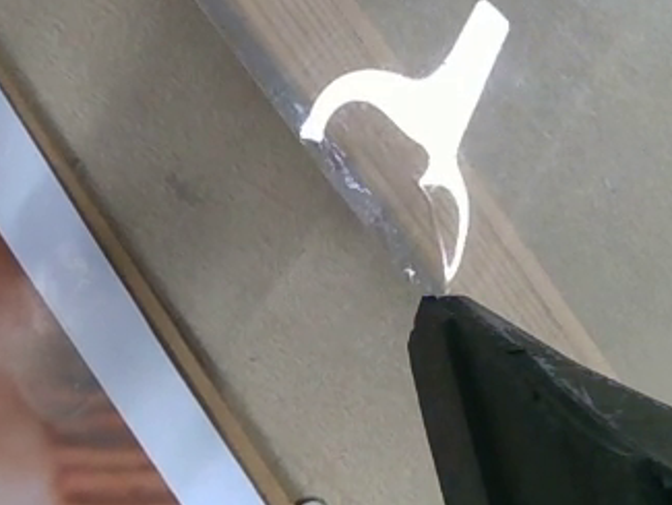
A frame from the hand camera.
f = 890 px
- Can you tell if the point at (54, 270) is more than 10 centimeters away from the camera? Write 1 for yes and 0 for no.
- 1
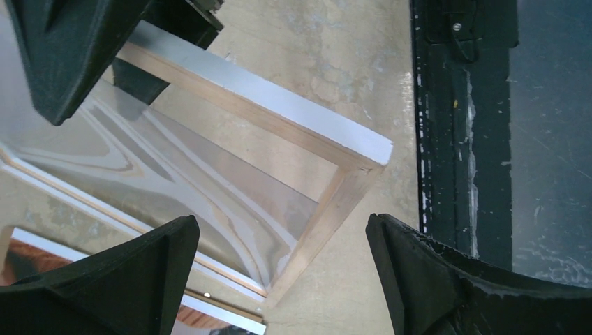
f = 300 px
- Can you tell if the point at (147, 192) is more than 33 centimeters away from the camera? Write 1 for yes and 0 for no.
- 1
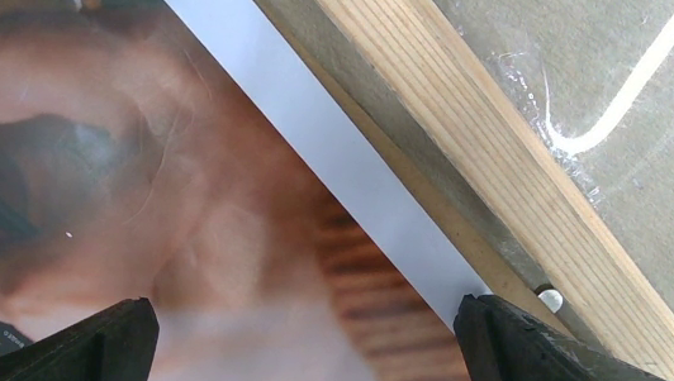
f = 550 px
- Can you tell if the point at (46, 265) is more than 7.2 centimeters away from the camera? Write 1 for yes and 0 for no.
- 1
